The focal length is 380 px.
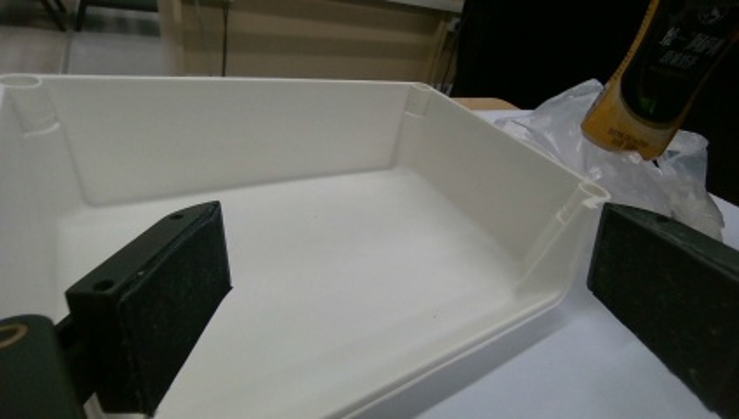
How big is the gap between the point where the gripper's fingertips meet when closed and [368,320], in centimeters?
12.0

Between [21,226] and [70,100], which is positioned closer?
[21,226]

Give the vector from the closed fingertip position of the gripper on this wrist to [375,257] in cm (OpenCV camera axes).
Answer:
(-0.5, 2.6, 14.9)

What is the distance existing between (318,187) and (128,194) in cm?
13.6

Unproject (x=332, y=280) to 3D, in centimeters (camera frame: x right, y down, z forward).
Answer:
(-2.4, 4.4, 23.8)

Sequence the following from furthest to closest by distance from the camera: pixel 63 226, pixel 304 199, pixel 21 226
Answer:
pixel 304 199 → pixel 63 226 → pixel 21 226

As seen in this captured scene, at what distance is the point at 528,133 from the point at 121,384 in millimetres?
326

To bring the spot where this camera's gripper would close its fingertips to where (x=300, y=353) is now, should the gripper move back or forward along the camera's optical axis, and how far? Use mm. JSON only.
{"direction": "forward", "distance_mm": 81}

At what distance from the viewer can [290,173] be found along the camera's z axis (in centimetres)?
31.3

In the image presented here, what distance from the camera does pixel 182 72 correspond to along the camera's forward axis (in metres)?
1.388

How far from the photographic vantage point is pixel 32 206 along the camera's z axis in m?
0.186

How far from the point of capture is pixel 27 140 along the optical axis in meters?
0.197

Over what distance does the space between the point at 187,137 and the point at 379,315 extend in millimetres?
174

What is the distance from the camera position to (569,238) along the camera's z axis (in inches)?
8.75

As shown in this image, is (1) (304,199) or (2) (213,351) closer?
(2) (213,351)

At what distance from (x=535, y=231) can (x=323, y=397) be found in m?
0.181

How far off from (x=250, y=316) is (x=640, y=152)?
29.5cm

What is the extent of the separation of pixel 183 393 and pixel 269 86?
0.198m

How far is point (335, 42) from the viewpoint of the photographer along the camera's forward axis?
1.594m

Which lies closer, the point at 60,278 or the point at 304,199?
the point at 60,278

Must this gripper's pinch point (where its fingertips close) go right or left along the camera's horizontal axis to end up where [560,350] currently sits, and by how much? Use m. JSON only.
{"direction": "right", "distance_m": 0.105}

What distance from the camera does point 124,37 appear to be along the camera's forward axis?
8.168 feet

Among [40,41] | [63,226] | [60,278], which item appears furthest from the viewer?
[40,41]

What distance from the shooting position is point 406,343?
0.693ft

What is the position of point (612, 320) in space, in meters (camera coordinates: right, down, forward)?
(0.165, 0.075, 0.254)

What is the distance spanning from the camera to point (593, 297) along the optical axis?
0.270m

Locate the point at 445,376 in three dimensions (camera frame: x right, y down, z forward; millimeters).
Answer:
(40, 88, 199)
